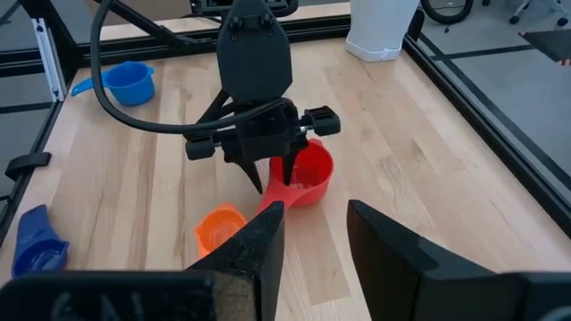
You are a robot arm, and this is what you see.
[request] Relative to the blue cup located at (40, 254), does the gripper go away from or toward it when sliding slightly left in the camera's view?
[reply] toward
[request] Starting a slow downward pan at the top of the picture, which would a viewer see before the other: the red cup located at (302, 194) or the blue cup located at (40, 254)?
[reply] the red cup
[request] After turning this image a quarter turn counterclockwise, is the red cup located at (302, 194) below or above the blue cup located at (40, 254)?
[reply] above
